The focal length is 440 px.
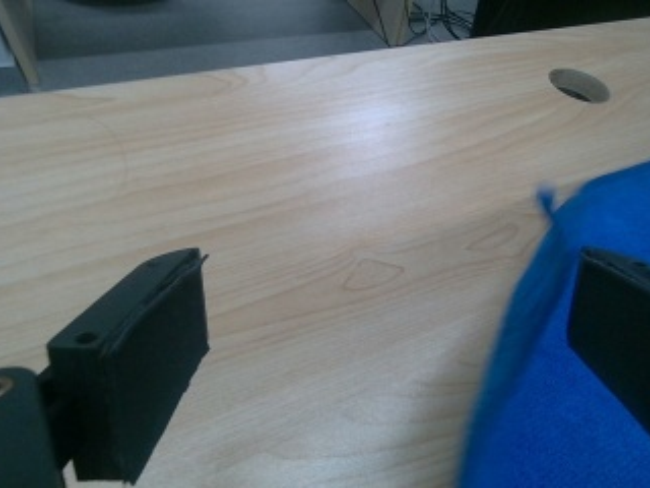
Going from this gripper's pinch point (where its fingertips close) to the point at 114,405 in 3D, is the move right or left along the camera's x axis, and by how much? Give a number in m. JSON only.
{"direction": "left", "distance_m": 0.045}

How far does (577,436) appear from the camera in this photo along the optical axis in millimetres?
164

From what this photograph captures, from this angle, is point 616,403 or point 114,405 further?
point 616,403

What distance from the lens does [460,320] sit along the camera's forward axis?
0.629 feet

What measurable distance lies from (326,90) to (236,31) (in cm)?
138.3

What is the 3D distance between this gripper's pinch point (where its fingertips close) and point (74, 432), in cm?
7.2

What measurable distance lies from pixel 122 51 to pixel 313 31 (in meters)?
0.638

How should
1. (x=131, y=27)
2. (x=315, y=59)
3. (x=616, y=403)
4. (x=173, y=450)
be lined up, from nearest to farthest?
1. (x=173, y=450)
2. (x=616, y=403)
3. (x=315, y=59)
4. (x=131, y=27)

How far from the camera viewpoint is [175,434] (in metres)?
0.151

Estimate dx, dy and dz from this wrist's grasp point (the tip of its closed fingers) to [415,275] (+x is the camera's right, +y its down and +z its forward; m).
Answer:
(0.029, 0.007, 0.092)

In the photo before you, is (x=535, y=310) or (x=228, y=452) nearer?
(x=228, y=452)

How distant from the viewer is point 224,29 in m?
1.493

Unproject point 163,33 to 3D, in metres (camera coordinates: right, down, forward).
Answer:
(-0.521, -0.679, 1.435)

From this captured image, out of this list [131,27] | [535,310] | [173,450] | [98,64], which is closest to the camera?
[173,450]

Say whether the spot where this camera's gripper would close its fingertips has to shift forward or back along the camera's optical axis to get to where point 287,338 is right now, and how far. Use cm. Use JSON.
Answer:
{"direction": "forward", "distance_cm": 6.5}

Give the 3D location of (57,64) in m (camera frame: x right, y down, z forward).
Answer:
(-0.757, -0.510, 1.267)

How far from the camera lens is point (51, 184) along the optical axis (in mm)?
217

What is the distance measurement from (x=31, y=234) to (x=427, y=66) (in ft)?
0.918

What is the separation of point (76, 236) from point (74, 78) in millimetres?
1273

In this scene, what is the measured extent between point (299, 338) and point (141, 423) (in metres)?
0.109

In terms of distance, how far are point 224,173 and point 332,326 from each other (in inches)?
4.08

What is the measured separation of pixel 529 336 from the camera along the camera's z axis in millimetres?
189

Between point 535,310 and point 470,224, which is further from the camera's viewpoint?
point 470,224

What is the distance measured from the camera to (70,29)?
1.388 meters

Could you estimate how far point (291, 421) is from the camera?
15.8 centimetres

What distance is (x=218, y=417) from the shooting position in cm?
15.6

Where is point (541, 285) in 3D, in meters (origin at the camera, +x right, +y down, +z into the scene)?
(0.104, 0.020, 0.207)
